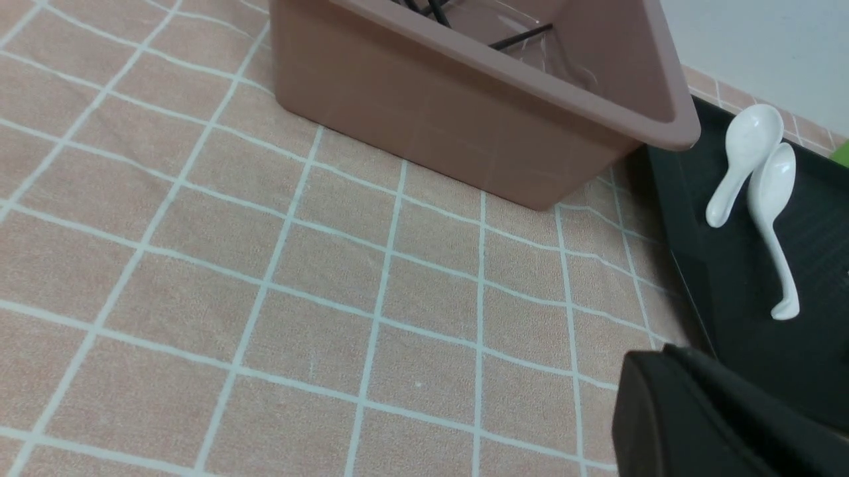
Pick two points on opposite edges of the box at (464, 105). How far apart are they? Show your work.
True size ≈ 20.5 cm
Edges: (280, 105), (693, 105)
Size in the image = 693 - 280 = 413 px
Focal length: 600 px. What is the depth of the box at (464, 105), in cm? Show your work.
Depth = focal length · true size / size in the image = 600 · 20.5 / 413 = 29.8 cm
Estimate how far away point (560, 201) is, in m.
0.330
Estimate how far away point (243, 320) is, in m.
0.226
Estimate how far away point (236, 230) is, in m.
0.252
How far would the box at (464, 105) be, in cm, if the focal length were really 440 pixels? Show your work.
Depth = focal length · true size / size in the image = 440 · 20.5 / 413 = 21.8 cm
